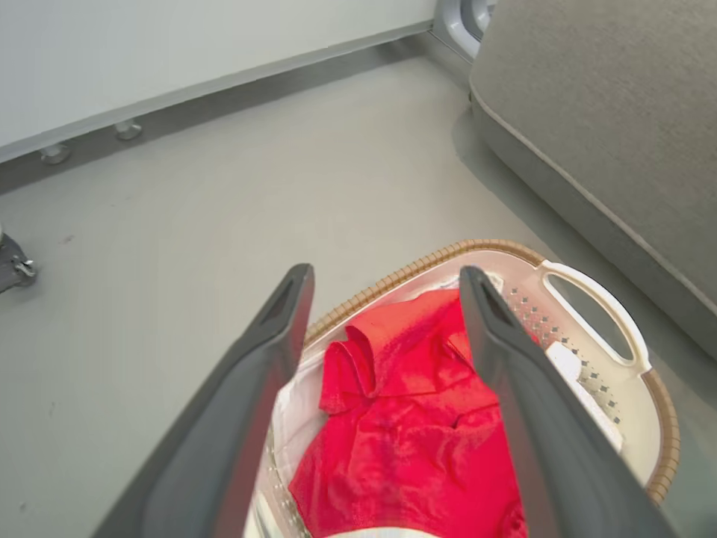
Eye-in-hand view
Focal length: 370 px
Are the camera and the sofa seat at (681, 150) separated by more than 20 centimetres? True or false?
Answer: true
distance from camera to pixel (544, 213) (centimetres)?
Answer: 49.8 centimetres
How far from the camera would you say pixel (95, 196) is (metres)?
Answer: 0.470 metres
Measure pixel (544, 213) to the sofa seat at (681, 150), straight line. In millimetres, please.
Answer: 213 millimetres
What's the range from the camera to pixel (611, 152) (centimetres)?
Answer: 33.7 centimetres
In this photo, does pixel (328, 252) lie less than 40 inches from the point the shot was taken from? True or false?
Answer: true
